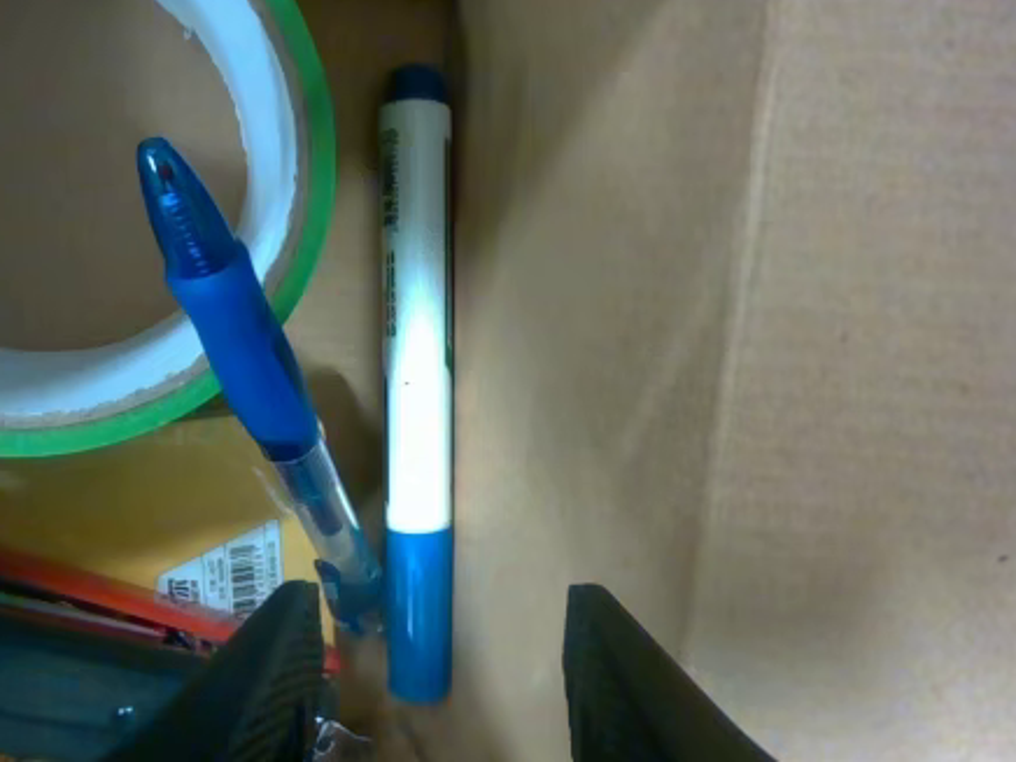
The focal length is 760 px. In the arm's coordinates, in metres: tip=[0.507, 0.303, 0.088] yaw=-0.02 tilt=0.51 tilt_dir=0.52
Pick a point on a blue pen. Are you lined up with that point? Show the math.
Blue pen: pixel (210, 271)
Where the gripper would land: (339, 500)
Error right in the picture ≈ -0.025 m
Error up in the picture ≈ 0.043 m
Picture right, in the arm's axes = (cos(yaw), sin(yaw)) = (cos(-0.02), sin(-0.02)) = (1.000, -0.020)
Picture up, in the arm's axes = (-sin(yaw), cos(yaw)) = (0.020, 1.000)
Move = error right * picture right + error up * picture up = -0.025 * (1.000, -0.020) + 0.043 * (0.020, 1.000) = (-0.024, 0.043) m
New position = tip + move = (0.507, 0.303) + (-0.024, 0.043) = (0.483, 0.346) m
Length of the move = sqrt((-0.024)^2 + 0.043^2) = 0.049 m
Lined up (within 0.02 m)? 0.049 >= 0.02, so no
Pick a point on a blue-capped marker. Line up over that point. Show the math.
Blue-capped marker: pixel (413, 113)
Where the gripper would land: (339, 500)
Error right in the picture ≈ 0.028 m
Error up in the picture ≈ 0.071 m
Picture right, in the arm's axes = (cos(yaw), sin(yaw)) = (cos(-0.02), sin(-0.02)) = (1.000, -0.020)
Picture up, in the arm's axes = (-sin(yaw), cos(yaw)) = (0.020, 1.000)
Move = error right * picture right + error up * picture up = 0.028 * (1.000, -0.020) + 0.071 * (0.020, 1.000) = (0.029, 0.070) m
New position = tip + move = (0.507, 0.303) + (0.029, 0.070) = (0.536, 0.373) m
Length of the move = sqrt(0.029^2 + 0.070^2) = 0.076 m
Lined up to begin with (within 0.02 m)? 0.076 >= 0.02, so no
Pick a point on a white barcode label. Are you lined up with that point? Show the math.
White barcode label: pixel (231, 576)
Where the gripper would land: (339, 500)
Error right in the picture ≈ -0.014 m
Error up in the picture ≈ -0.025 m
Picture right, in the arm's axes = (cos(yaw), sin(yaw)) = (cos(-0.02), sin(-0.02)) = (1.000, -0.020)
Picture up, in the arm's axes = (-sin(yaw), cos(yaw)) = (0.020, 1.000)
Move = error right * picture right + error up * picture up = -0.014 * (1.000, -0.020) + (-0.025) * (0.020, 1.000) = (-0.015, -0.025) m
New position = tip + move = (0.507, 0.303) + (-0.015, -0.025) = (0.492, 0.278) m
Length of the move = sqrt((-0.015)^2 + (-0.025)^2) = 0.029 m
Lined up (within 0.02 m)? 0.029 >= 0.02, so no
